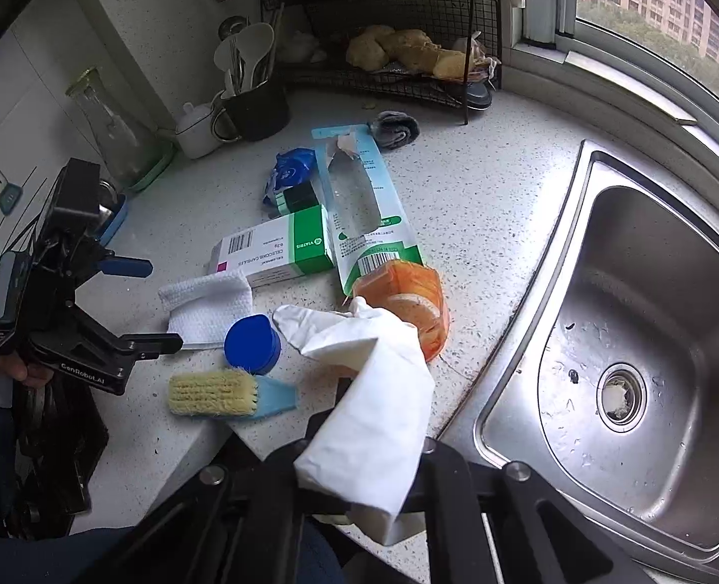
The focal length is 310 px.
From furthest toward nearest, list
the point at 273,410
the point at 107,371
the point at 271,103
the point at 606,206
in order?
the point at 271,103, the point at 606,206, the point at 273,410, the point at 107,371

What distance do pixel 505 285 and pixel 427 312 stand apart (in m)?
0.098

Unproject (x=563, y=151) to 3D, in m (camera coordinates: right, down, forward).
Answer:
(0.247, -0.175, 0.285)

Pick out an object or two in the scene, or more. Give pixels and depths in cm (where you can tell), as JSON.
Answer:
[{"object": "white disposable glove", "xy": [375, 392], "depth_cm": 8.4}, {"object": "steel sink", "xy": [635, 366]}, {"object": "wire rack", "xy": [383, 65]}]

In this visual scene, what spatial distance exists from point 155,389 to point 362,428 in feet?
0.908

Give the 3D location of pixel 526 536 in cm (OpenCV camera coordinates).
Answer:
(3.4, 4.9, 4.0)

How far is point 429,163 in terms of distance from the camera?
0.308m

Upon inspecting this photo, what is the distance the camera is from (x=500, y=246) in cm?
24.3

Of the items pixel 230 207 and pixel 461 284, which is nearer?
pixel 461 284

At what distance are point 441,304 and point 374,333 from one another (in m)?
0.078

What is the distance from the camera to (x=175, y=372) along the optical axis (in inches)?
9.92

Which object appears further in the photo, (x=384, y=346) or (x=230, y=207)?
(x=230, y=207)

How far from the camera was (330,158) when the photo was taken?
12.30 inches

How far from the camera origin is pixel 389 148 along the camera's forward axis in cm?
33.1

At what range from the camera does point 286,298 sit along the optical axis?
0.859 ft

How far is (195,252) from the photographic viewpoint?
1.052 ft

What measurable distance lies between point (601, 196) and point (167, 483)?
0.551 m

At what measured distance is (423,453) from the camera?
77mm
